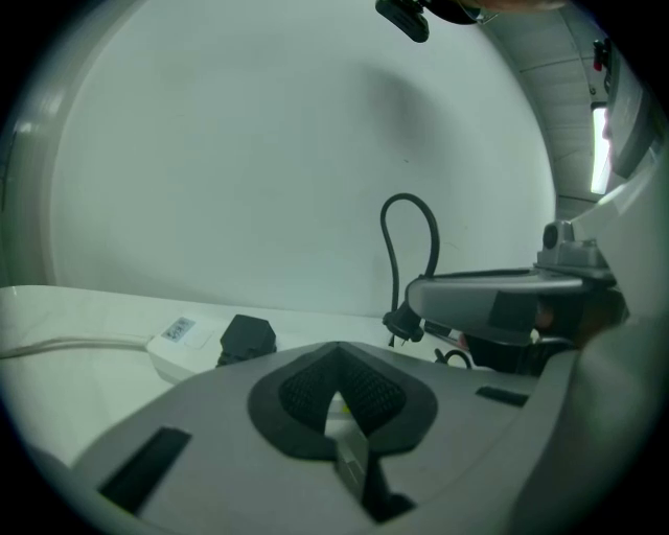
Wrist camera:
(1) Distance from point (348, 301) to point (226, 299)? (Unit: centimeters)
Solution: 17.0 centimeters
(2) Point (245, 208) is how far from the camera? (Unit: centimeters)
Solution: 14.9 centimeters
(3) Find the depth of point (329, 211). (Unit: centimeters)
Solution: 17.7 centimeters
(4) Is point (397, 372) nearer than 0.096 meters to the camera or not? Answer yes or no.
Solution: yes
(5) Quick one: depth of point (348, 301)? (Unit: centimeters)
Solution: 23.1 centimeters
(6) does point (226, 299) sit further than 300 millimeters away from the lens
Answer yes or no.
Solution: no
